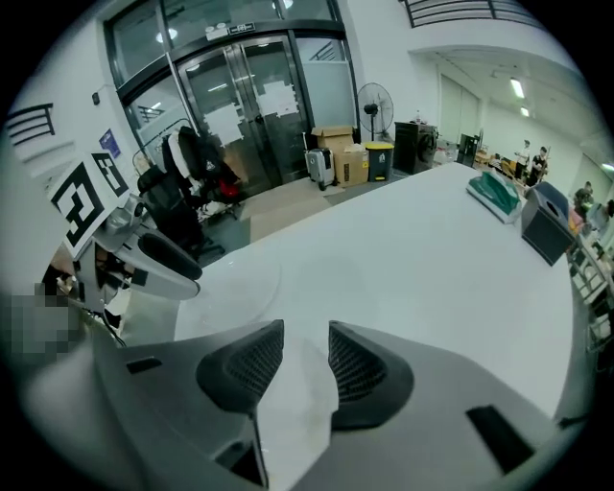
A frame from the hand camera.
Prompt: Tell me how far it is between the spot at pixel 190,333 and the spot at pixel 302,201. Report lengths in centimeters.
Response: 186.9 centimeters

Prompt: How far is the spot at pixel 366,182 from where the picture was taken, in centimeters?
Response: 195.1 centimeters

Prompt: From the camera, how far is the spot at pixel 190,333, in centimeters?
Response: 17.5 centimeters

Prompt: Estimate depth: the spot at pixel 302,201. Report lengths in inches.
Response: 73.5 inches

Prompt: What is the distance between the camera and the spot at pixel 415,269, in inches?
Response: 7.2 inches

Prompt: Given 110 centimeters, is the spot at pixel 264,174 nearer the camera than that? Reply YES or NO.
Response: NO

